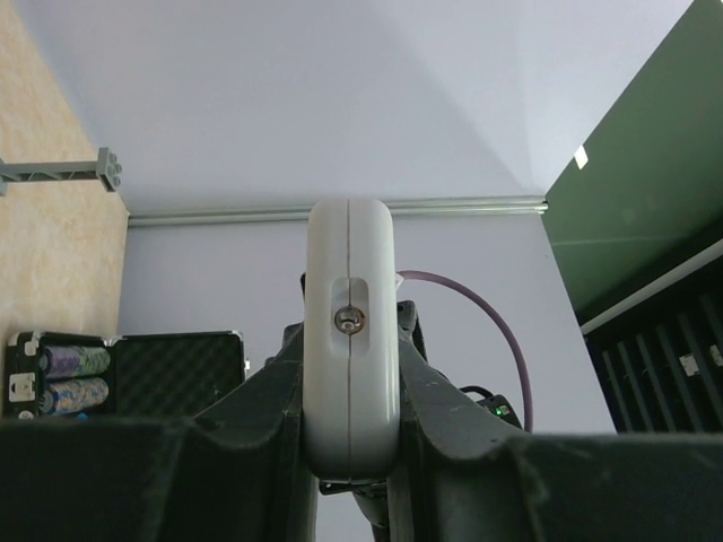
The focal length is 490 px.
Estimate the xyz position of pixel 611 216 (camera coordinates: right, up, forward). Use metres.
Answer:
(0.891, 0.195, 1.751)

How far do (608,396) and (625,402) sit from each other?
0.088m

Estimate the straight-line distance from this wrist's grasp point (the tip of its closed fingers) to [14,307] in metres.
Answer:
0.557

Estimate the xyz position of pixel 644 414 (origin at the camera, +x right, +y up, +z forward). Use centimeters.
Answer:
(143.1, -72.9, 248.2)

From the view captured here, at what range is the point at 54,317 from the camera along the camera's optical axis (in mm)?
637

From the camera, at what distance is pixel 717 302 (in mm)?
2066

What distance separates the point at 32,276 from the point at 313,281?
2.072 feet

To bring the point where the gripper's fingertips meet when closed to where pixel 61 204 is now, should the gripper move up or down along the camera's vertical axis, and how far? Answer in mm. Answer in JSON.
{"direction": "up", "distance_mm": 113}

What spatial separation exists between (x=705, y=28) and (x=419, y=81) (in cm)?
78.4

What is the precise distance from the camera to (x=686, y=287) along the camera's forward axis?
6.865 feet

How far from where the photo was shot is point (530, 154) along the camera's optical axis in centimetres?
102.4

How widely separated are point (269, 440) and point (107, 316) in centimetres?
88.0

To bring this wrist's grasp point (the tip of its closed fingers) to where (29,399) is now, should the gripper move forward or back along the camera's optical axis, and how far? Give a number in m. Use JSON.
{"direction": "forward", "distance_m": 0.353}

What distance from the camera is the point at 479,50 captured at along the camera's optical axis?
767mm

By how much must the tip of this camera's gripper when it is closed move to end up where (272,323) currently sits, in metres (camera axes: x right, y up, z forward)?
(-0.176, -0.087, 0.833)

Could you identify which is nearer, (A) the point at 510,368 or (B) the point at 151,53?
(B) the point at 151,53

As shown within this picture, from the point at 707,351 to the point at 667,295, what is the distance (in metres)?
0.291

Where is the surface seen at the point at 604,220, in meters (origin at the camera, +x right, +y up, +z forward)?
(0.880, 0.182, 1.778)

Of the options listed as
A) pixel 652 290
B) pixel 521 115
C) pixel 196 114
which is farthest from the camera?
pixel 652 290

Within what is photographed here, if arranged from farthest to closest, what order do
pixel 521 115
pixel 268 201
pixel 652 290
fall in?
1. pixel 652 290
2. pixel 268 201
3. pixel 521 115

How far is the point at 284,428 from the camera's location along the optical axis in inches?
3.05

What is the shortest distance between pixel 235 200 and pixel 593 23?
723 millimetres

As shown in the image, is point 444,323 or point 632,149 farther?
point 632,149

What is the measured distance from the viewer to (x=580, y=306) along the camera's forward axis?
2.487m

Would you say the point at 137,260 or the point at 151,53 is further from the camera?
the point at 137,260

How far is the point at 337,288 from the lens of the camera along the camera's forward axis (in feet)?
0.298

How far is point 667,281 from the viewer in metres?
2.079
